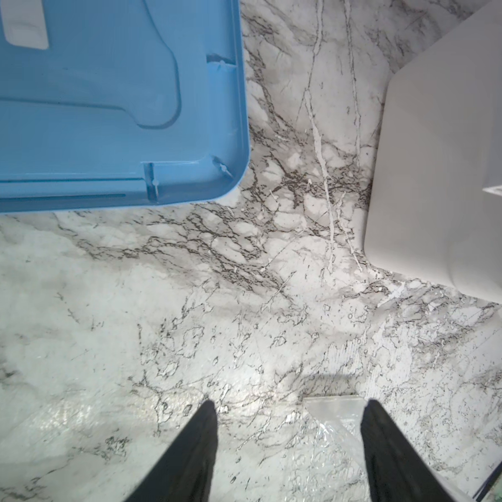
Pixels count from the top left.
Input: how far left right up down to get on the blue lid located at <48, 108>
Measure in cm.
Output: Left by 13.7 centimeters, up by 8.7 centimeters.
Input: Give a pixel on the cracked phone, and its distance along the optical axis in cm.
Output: No cracked phone in this image.
